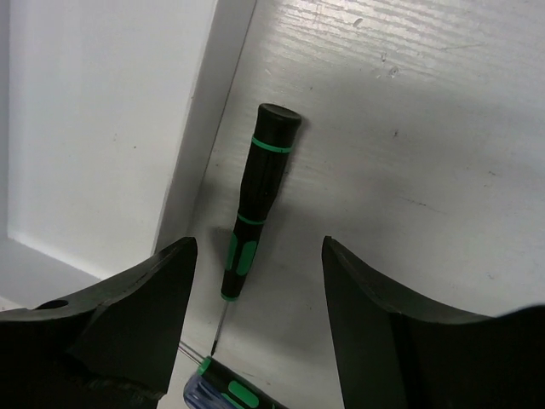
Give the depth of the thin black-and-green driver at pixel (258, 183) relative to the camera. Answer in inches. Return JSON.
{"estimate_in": 5.4}

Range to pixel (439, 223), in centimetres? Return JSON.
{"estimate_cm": 14.2}

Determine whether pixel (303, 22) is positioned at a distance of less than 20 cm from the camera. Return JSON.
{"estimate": true}

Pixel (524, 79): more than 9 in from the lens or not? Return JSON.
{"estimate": false}

